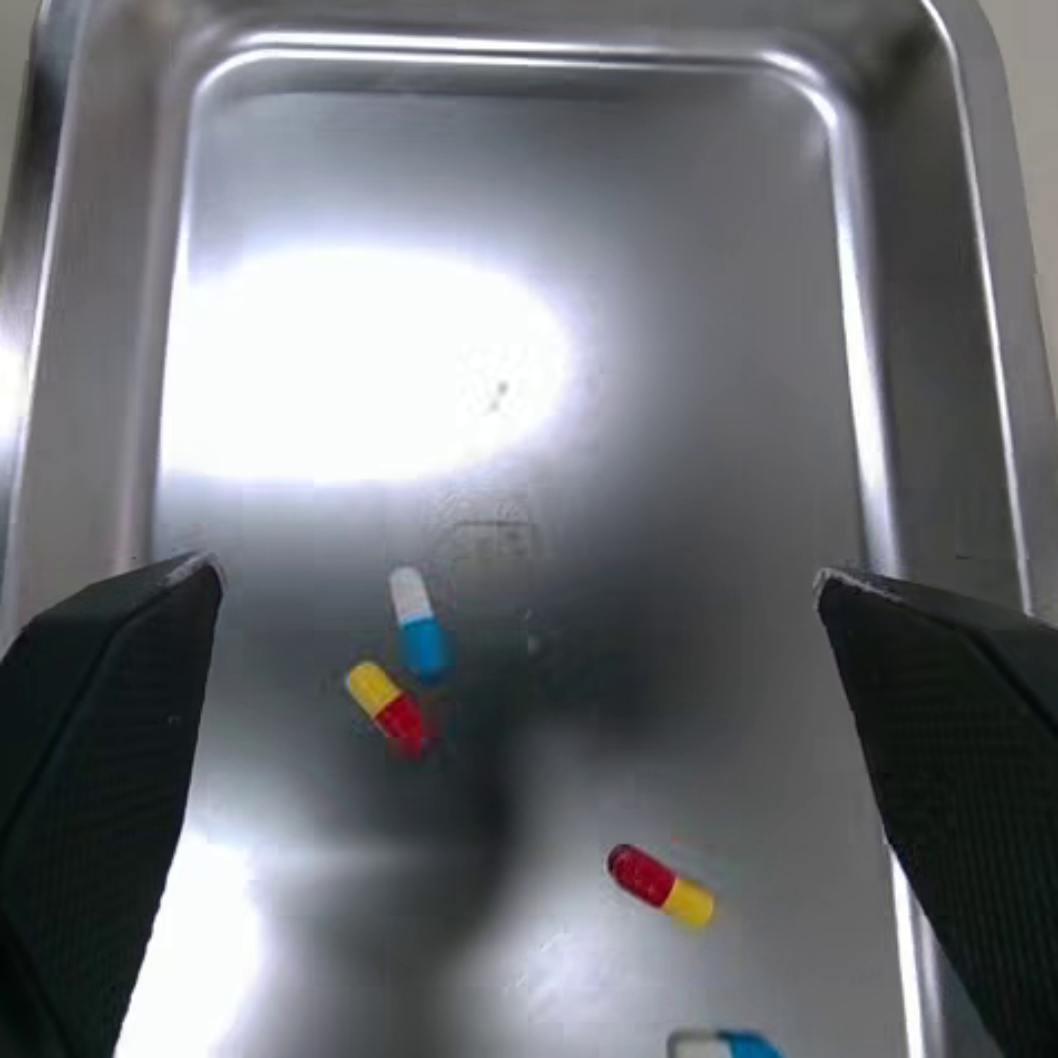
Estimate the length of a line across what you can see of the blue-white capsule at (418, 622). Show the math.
True span ≈ 2.5 cm
Opposite edges: (407, 567), (431, 683)
Apparent span = √((431 - 407)² + (683 - 567)²) = 118 px
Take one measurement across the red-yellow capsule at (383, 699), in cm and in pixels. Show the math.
True span ≈ 2.2 cm
Opposite edges: (355, 666), (424, 747)
Apparent span = √((424 - 355)² + (747 - 666)²) = 106 px
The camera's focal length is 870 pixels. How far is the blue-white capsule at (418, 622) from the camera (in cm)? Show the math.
Distance = focal length · true span / apparent span = 870 · 2.5 / 118 = 18.4 cm
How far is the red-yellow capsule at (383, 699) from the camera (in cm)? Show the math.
Distance = focal length · true span / apparent span = 870 · 2.2 / 106 = 18.1 cm
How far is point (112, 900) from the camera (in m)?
0.07
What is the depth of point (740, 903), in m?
0.17
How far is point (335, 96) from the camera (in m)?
0.21
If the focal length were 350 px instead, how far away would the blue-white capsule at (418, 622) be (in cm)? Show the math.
Distance = focal length · true span / apparent span = 350 · 2.5 / 118 = 7.4 cm
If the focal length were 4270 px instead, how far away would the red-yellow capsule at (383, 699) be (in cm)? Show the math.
Distance = focal length · true span / apparent span = 4270 · 2.2 / 106 = 88.6 cm
